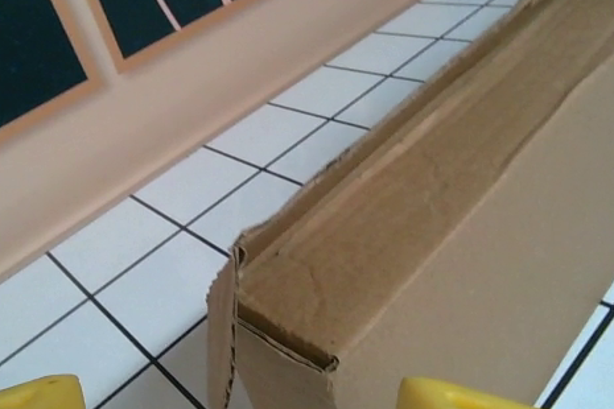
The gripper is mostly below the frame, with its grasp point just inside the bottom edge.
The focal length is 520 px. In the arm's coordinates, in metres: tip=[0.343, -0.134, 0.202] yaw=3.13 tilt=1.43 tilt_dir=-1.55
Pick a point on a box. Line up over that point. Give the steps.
Box: at (472, 224)
Spot straight below the gripper: below the image
Error right in the image ≈ 0.068 m
Error up in the image ≈ 0.080 m
Image right, in the arm's axes = (cos(yaw), sin(yaw)) = (cos(3.13), sin(3.13)) = (-1.000, 0.012)
Image up, in the arm's axes = (-sin(yaw), cos(yaw)) = (-0.012, -1.000)
Move = error right × image right + error up × image up = 0.068 × (-1.000, 0.012) + 0.080 × (-0.012, -1.000) = (-0.069, -0.079) m
New position = tip + move = (0.343, -0.134) + (-0.069, -0.079) = (0.274, -0.213) m
Distance to move = √((-0.069)² + (-0.079)²) = 0.105 m
Lined up already (within 0.02 m)? 0.105 ≥ 0.02, so no
